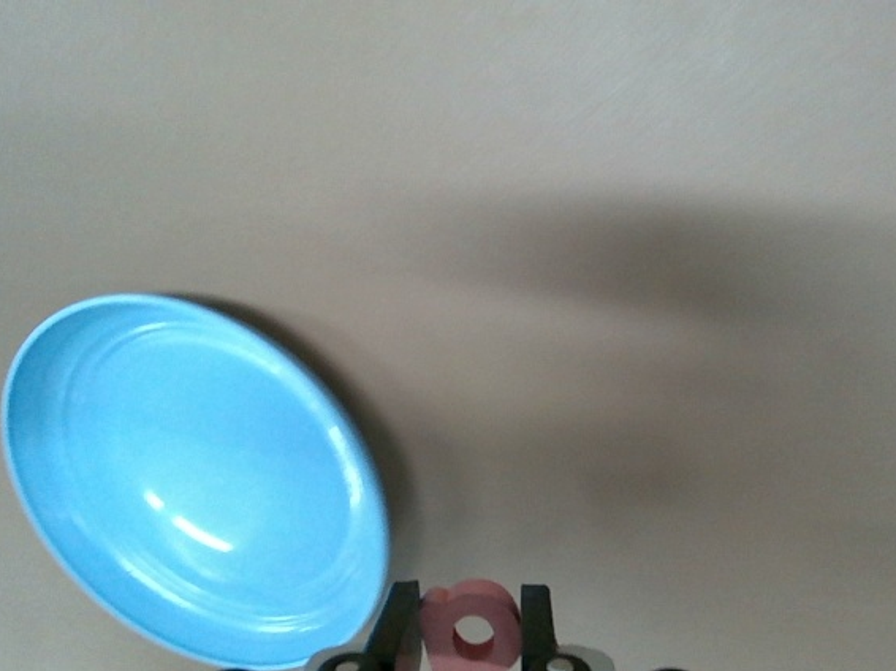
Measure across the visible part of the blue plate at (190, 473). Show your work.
Actual span ≈ 19.4 cm
Opposite edges: (41, 325), (351, 635)
Span in the image = sqrt((351 - 41)^2 + (635 - 325)^2) = 438 px
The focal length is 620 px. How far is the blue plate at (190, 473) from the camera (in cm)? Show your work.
Distance from the camera = focal length * actual span / span in the image = 620 * 19.4 / 438 = 27.5 cm
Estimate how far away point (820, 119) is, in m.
0.19
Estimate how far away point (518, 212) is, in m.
0.23
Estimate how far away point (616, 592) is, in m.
0.28
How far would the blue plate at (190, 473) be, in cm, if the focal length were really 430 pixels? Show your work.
Distance from the camera = focal length * actual span / span in the image = 430 * 19.4 / 438 = 19.0 cm
